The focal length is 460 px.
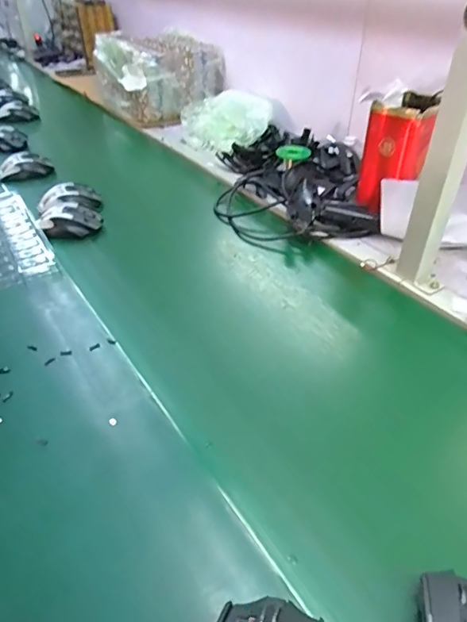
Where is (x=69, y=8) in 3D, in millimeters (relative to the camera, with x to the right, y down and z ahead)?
(-589, -1088, 1651)

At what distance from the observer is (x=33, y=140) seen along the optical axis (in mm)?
1223

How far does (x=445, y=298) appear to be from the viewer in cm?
65.8

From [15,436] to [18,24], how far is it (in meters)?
2.275

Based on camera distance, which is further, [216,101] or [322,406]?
[216,101]

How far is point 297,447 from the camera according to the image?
2.881 feet

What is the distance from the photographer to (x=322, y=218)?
0.793m

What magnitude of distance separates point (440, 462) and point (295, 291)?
17.18 inches

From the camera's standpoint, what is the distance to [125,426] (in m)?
0.483

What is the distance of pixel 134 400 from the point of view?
502mm

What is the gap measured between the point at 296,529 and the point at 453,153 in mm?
705

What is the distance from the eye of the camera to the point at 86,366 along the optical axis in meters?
0.548

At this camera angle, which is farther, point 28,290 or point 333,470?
point 333,470

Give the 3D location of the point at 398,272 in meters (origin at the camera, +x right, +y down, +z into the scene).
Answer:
(0.251, -0.059, 0.699)

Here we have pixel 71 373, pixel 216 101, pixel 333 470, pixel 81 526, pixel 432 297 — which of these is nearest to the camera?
pixel 81 526

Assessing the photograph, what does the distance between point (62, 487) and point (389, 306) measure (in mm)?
579

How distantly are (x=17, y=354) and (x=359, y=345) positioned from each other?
557 millimetres

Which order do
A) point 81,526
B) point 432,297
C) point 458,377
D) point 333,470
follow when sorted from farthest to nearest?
1. point 333,470
2. point 458,377
3. point 432,297
4. point 81,526

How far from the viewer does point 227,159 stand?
104.4 centimetres

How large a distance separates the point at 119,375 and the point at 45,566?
198mm

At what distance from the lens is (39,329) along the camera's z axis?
0.593 meters

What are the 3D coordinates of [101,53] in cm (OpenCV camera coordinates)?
(-36.7, -71.4, 127.4)

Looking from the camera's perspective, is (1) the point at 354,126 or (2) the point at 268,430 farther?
(1) the point at 354,126
